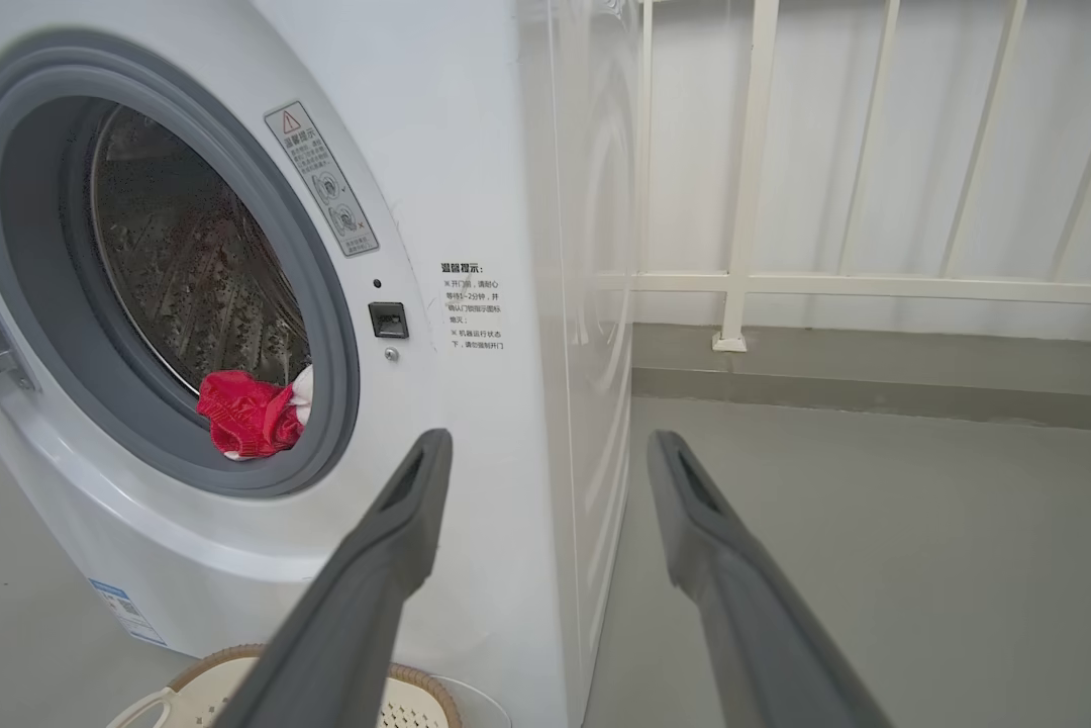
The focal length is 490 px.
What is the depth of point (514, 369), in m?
0.260
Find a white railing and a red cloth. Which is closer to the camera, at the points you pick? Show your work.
White railing: pixel (851, 286), depth ≈ 95.7 cm
Red cloth: pixel (244, 405), depth ≈ 45.6 cm
Depths: 45.6 < 95.7
Closer: red cloth
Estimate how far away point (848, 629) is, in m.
0.565
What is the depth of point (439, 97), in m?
0.208
